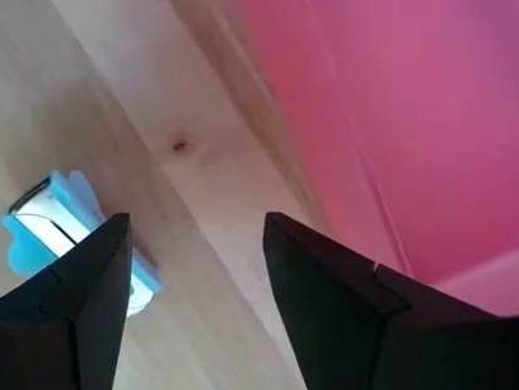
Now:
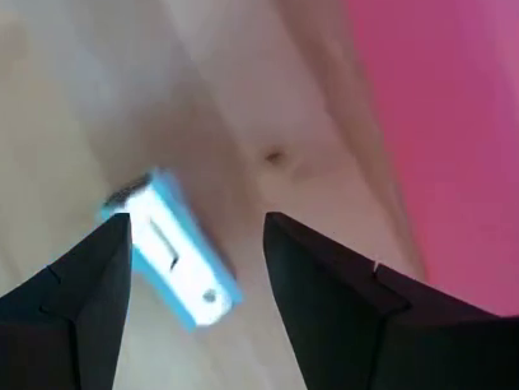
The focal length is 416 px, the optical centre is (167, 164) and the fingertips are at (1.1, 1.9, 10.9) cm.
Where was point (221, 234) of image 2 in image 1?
[137, 227]
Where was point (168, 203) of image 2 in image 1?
[65, 202]
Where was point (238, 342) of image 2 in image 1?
[167, 329]
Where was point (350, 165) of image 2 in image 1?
[255, 148]
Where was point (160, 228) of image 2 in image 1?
[61, 227]
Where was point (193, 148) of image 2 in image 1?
[100, 145]
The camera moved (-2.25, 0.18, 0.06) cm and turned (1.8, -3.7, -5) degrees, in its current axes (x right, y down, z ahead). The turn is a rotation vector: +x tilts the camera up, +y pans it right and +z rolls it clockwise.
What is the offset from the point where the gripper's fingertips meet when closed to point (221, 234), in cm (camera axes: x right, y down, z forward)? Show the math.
In image 1: (137, 227)
Lens distortion: small
With the camera's turn undone = (137, 227) rotated by (-1.8, 3.7, 5) degrees = (158, 239)
Parallax in x = 158 - 221 = -63 px
Pixels from centre = 158 - 167 = -9 px
Depth = (focal length * move right - pixels from centre * move ahead) / parallax = (416 * (-2.25) - (-9) * 0.06) / (-63) = (-936 - (-0.54)) / (-63) = -935.46 / (-63) = 14.8 cm
Right of the camera = (x - centre x) * depth / focal length = (221 - 167) * 14.8 / 416 = 1.9 cm
Down from the camera = (y - centre y) * depth / focal length = (234 - 164) * 14.8 / 416 = 2.5 cm
From the fingertips = (right, down, depth) - fingertips = (1.9, 2.5, 14.8) - (1.1, 1.9, 10.9) = (0.8, 0.6, 3.9) cm
Between the fingers? no
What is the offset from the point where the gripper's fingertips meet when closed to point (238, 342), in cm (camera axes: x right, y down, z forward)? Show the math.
In image 1: (167, 329)
Lens distortion: small
With the camera's turn undone = (167, 329) rotated by (-1.8, 3.7, 5) degrees = (179, 345)
Parallax in x = 179 - 238 = -59 px
Pixels from centre = 179 - 167 = 12 px
Depth = (focal length * move right - pixels from centre * move ahead) / parallax = (416 * (-2.25) - 12 * 0.06) / (-59) = (-936 - 0.72) / (-59) = -936.72 / (-59) = 15.9 cm
Right of the camera = (x - centre x) * depth / focal length = (238 - 167) * 15.9 / 416 = 2.7 cm
Down from the camera = (y - centre y) * depth / focal length = (342 - 164) * 15.9 / 416 = 6.8 cm
From the fingertips = (right, down, depth) - fingertips = (2.7, 6.8, 15.9) - (1.1, 1.9, 10.9) = (1.6, 4.9, 5.0) cm
Between the fingers? no
